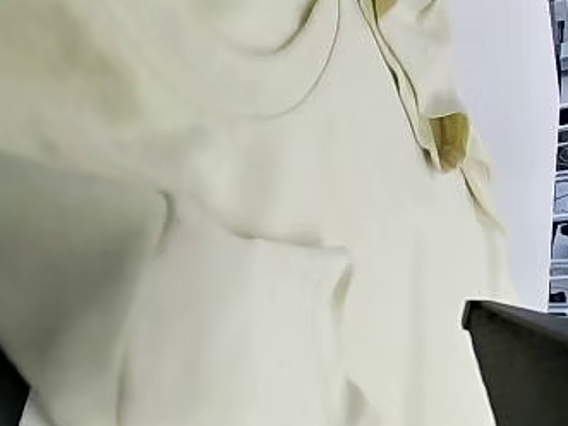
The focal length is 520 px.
Question: What's the distance from my viewpoint to point 241,66?
Answer: 0.139 metres

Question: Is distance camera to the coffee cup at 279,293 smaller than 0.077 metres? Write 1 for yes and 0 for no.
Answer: I can't spot any coffee cup.

Question: Find the cloth. Give the pixel, then the depth in m.
Answer: 213,181, 0.123 metres

